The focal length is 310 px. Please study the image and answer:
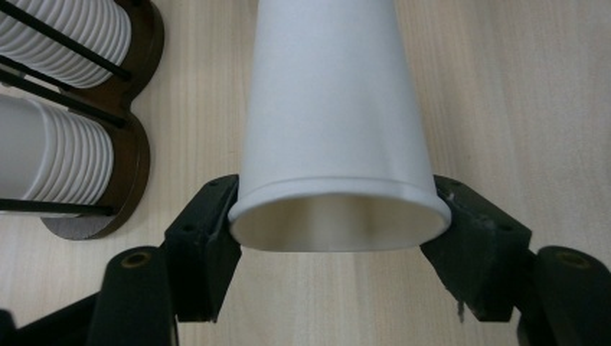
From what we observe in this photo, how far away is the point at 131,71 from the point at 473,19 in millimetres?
235

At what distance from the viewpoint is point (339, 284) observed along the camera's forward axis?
0.173 metres

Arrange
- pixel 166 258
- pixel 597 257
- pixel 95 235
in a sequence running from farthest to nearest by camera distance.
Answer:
pixel 95 235 > pixel 597 257 > pixel 166 258

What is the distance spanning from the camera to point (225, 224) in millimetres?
74

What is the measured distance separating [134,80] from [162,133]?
4.7 centimetres

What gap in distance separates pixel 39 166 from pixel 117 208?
0.169 feet

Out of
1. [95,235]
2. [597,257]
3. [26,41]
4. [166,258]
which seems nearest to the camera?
[166,258]

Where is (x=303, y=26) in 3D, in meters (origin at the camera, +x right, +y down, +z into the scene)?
(0.000, -0.035, 0.075)

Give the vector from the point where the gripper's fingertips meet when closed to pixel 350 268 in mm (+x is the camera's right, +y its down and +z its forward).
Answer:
(15, 47, 60)

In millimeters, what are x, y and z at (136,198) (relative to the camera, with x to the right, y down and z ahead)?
(-119, 18, 220)

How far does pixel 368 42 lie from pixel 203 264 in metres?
0.062

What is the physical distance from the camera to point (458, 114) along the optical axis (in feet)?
0.558

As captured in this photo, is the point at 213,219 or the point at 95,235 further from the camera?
the point at 95,235

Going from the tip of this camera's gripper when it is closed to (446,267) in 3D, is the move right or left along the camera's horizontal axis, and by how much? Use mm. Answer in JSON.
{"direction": "right", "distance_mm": 25}

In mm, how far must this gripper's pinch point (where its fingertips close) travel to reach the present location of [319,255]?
78

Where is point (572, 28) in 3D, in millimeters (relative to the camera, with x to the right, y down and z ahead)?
(140, -75, 161)

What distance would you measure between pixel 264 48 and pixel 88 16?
0.200 metres

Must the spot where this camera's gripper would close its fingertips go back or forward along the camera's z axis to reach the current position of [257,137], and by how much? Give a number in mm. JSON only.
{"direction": "back", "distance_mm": 42}

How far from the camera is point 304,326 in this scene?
174mm

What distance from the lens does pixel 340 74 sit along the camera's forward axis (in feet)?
0.222

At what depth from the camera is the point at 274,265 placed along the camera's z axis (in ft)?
0.610

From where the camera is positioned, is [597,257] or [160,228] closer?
[597,257]

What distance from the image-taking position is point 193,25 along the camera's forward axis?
0.239m

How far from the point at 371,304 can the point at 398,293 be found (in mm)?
16

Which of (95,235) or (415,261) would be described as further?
(95,235)

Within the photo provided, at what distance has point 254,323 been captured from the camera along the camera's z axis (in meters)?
0.183

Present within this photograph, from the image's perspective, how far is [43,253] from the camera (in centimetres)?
24.6
